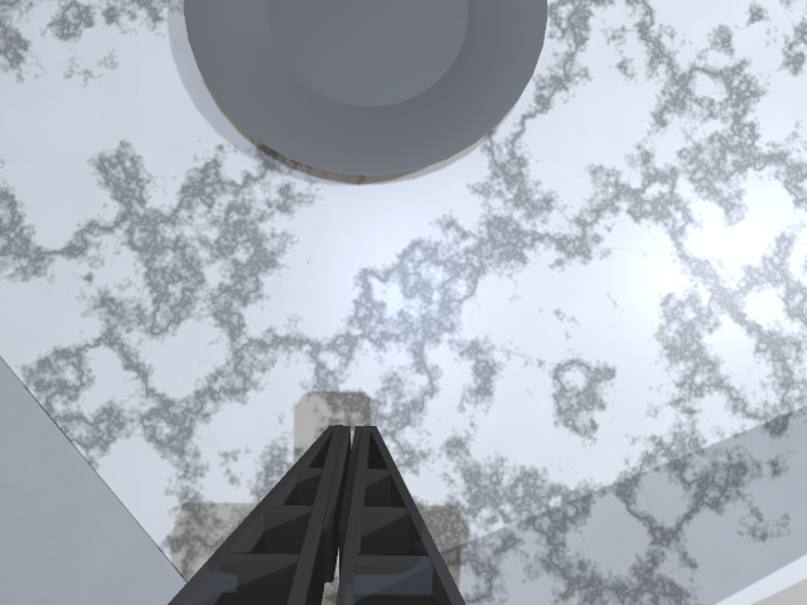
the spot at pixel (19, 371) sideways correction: left by 7.9 inches
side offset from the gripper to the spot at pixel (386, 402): right by 0.1 inches
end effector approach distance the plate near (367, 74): 8.9 inches
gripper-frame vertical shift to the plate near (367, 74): up by 4.2 inches
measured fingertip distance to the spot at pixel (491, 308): 7.7 inches
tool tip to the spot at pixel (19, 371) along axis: 6.4 inches
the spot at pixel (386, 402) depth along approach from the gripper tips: 6.4 inches
